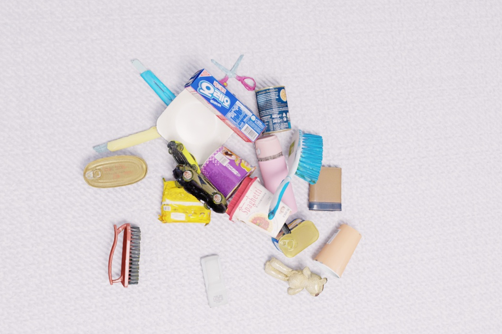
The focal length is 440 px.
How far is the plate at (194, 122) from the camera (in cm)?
106.9
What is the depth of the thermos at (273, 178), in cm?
108.8
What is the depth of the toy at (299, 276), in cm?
110.5
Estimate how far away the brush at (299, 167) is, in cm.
101.7
